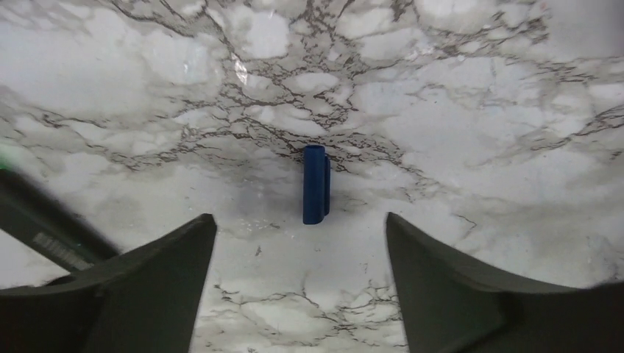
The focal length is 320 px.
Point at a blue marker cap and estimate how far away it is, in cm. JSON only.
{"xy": [316, 184], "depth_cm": 16.6}
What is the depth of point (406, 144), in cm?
16.9
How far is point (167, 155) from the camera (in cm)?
16.8
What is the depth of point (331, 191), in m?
0.176
